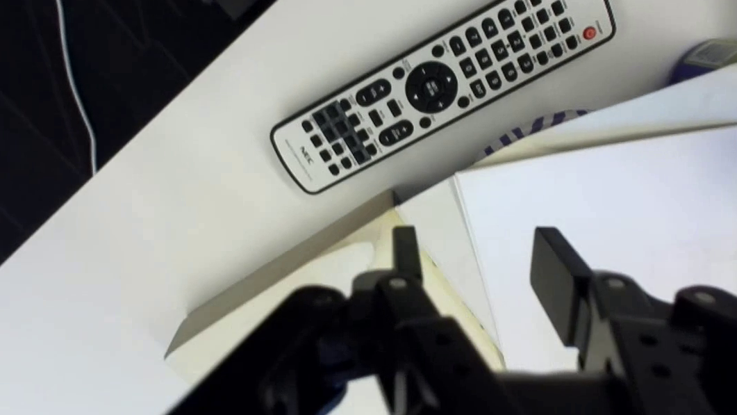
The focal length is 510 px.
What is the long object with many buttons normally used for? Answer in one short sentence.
It is used to control a device such as a screen or projector from a distance.
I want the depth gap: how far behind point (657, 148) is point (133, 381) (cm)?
About 15.0 centimetres
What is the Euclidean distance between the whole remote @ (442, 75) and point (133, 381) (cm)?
About 32.8 centimetres
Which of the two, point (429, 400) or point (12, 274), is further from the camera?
Point (12, 274)
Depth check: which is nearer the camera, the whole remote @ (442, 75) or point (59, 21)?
The whole remote @ (442, 75)
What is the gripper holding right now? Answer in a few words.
Nothing, it looks empty.
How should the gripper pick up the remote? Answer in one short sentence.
Grip it gently across its narrow width, taking care not to press the buttons.
